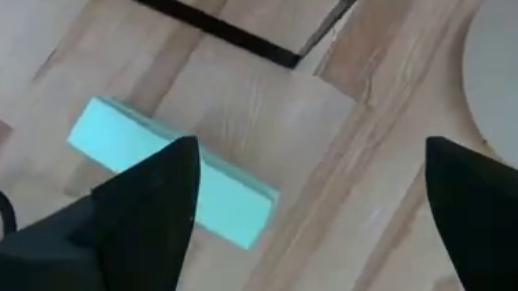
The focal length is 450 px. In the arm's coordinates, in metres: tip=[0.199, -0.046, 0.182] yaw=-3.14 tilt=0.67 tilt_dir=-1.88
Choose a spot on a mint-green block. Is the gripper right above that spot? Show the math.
Mint-green block: at (232, 203)
Where the gripper would land: (240, 185)
Gap right in the image ≈ -0.003 m
Gap up in the image ≈ -0.008 m
Image right, in the arm's axes = (cos(yaw), sin(yaw)) = (cos(-3.14), sin(-3.14)) = (-1.000, -0.002)
Image up, in the arm's axes = (-sin(yaw), cos(yaw)) = (0.002, -1.000)
Move = gap right * image right + gap up * image up = -0.003 * (-1.000, -0.002) + (-0.008) * (0.002, -1.000) = (0.003, 0.008) m
New position = tip + move = (0.199, -0.046) + (0.003, 0.008) = (0.202, -0.038) m
Length of the move = sqrt(0.003^2 + 0.008^2) = 0.009 m
Lined up (within 0.02 m)? 0.009 < 0.02, so yes
